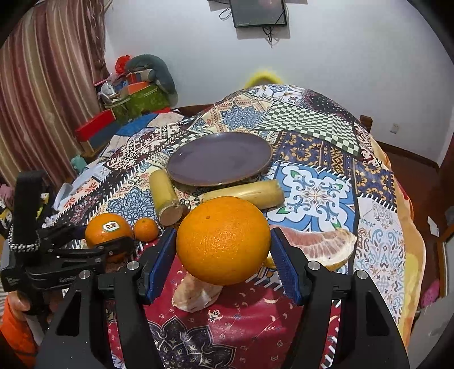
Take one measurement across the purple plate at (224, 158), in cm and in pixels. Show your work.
Physical size ≈ 18.9 cm
Edges: (166, 166), (272, 151)
Size in the image = √((272 − 166)² + (166 − 151)²) = 107 px
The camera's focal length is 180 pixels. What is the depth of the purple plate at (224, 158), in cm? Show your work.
Depth = focal length × physical size / size in the image = 180 × 18.9 / 107 = 31.8 cm
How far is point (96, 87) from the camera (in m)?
1.288
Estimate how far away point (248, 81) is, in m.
1.255
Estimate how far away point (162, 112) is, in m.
1.019
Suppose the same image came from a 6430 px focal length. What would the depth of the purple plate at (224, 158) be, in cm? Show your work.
Depth = focal length × physical size / size in the image = 6430 × 18.9 / 107 = 1135.8 cm
